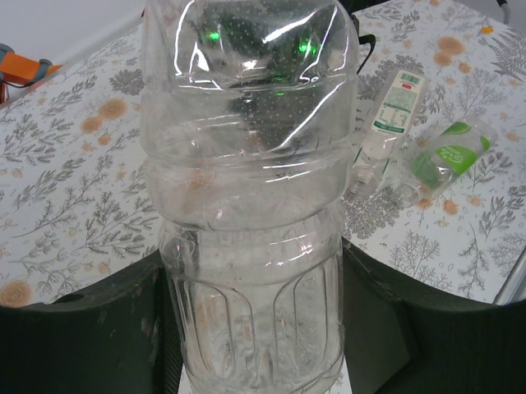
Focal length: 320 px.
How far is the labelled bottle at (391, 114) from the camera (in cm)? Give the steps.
Physical size: about 19.3 cm
Opposite edges: (355, 193), (412, 72)
Size in the image = sqrt((412 - 355)^2 + (193 - 72)^2) = 134 px
Depth = focal length * physical size / size in the image = 320 * 19.3 / 134 = 46.1 cm
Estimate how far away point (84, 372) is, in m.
0.063
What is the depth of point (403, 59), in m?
0.554
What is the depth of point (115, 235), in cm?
41.5
